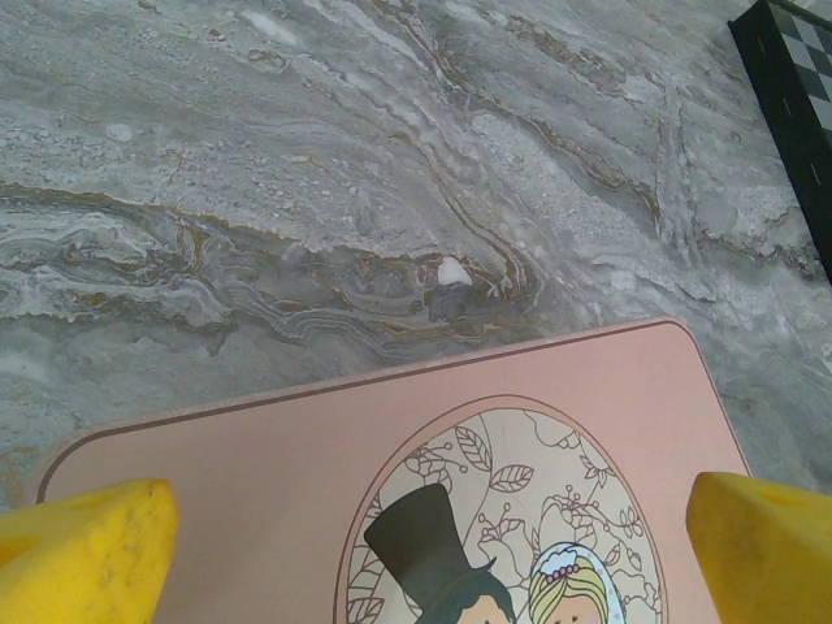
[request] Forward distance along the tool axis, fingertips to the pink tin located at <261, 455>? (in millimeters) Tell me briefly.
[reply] Still 37 millimetres.
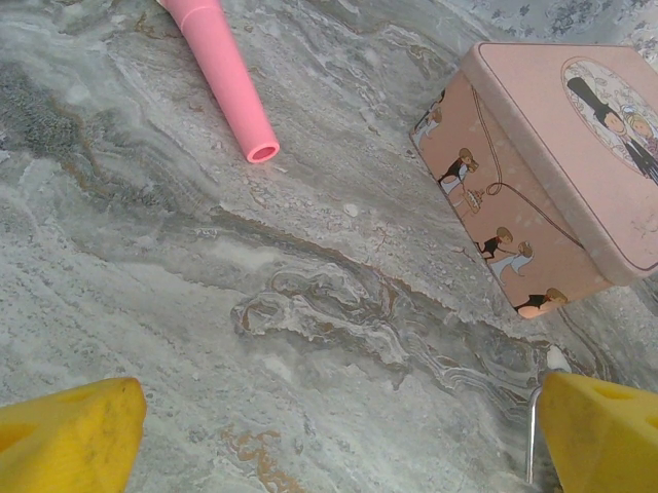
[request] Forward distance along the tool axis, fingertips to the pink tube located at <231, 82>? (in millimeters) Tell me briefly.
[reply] Still 200 millimetres.
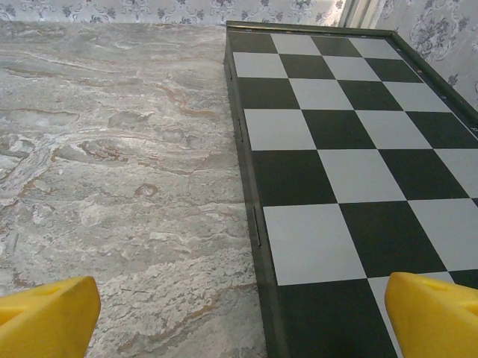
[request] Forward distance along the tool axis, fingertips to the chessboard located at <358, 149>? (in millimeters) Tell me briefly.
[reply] Still 101 millimetres.
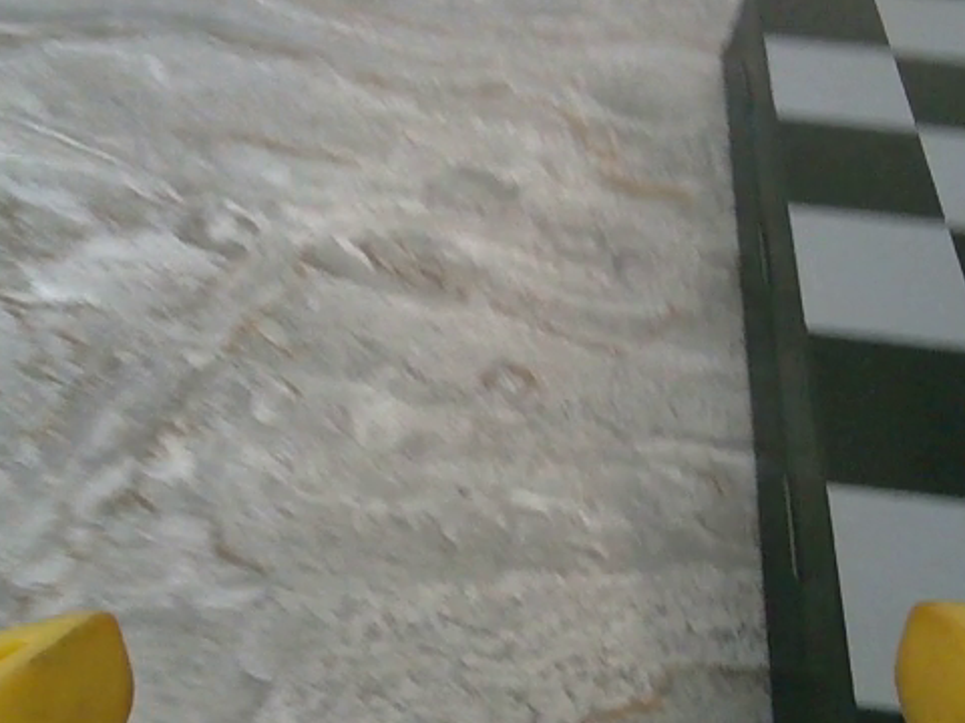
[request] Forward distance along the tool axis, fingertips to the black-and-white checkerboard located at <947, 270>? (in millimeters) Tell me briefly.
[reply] Still 108 millimetres.
